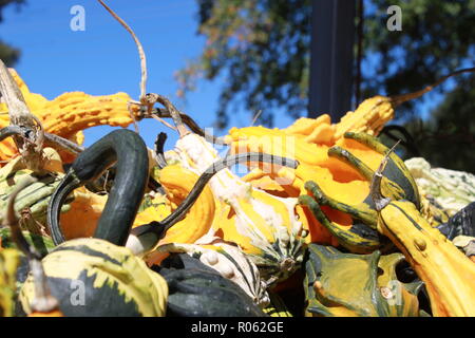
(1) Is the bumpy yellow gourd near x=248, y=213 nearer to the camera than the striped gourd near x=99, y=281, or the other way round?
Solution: The striped gourd
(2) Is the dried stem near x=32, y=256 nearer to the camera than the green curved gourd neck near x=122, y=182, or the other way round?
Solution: The dried stem
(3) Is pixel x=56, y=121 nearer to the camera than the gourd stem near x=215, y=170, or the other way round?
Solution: The gourd stem near x=215, y=170
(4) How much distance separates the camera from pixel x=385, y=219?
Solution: 69.0 cm
